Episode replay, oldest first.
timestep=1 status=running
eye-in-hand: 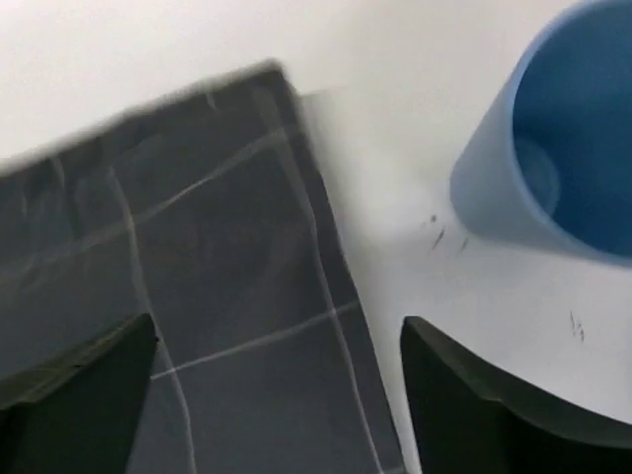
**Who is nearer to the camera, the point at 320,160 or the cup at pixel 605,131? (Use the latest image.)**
the cup at pixel 605,131

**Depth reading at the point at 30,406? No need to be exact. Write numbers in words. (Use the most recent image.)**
eight centimetres

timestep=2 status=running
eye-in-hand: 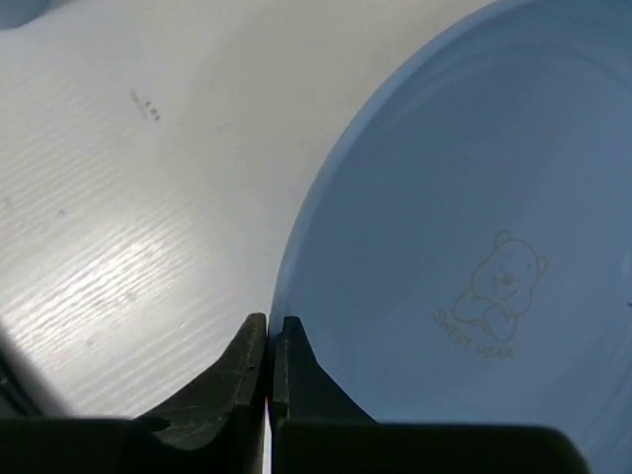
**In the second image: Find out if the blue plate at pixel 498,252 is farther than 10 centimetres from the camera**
yes

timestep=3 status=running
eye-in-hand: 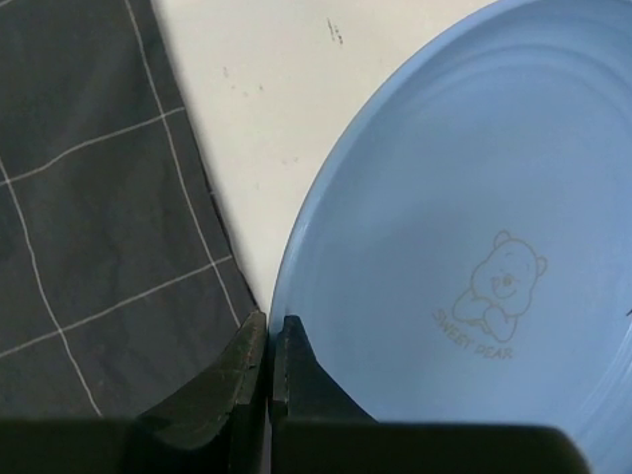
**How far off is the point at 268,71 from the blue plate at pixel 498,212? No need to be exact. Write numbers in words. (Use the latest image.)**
nineteen centimetres

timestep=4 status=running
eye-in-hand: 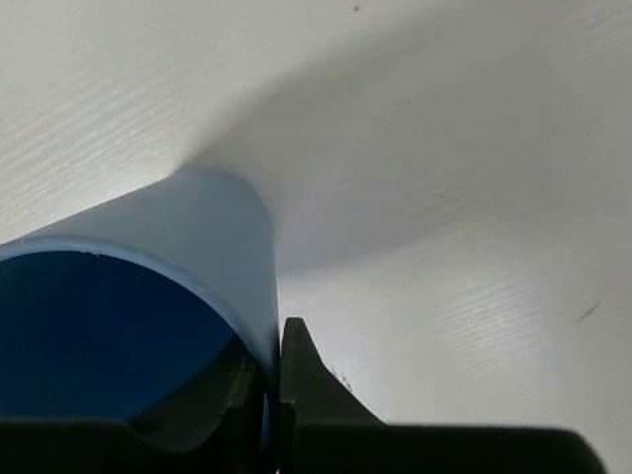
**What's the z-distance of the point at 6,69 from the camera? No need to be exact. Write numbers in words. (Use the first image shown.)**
thirty centimetres

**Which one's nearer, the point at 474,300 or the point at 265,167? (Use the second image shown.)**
the point at 474,300

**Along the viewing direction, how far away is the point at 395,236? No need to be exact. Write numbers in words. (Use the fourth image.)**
twenty-four centimetres

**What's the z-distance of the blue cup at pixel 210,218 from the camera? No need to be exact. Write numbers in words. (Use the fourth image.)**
sixteen centimetres

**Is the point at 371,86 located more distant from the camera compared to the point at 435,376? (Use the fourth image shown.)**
no

